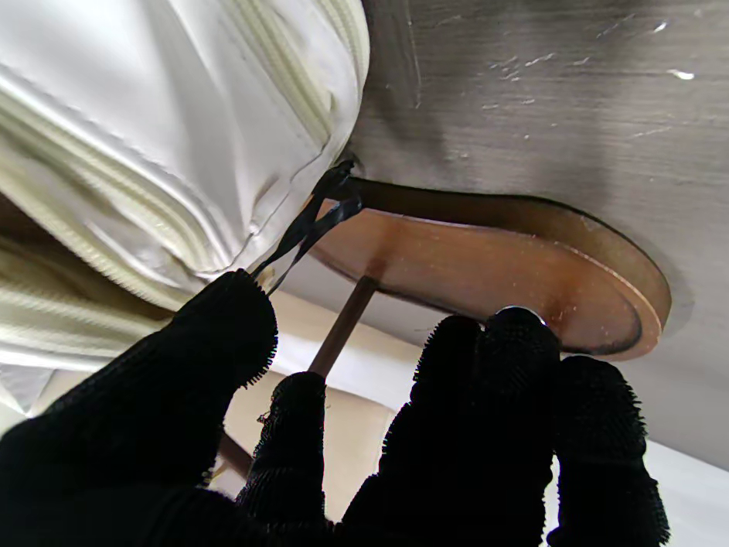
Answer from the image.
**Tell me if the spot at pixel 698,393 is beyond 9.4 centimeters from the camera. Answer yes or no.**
yes

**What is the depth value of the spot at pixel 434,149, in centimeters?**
It's 15.4 centimeters away.

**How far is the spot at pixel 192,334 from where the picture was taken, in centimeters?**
Its depth is about 7.0 centimeters.

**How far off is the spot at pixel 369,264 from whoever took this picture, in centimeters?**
Maybe 28.5 centimeters.

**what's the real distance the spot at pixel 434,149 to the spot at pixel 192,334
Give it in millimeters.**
It's about 113 millimeters.

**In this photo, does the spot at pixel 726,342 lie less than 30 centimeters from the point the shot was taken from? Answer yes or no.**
yes

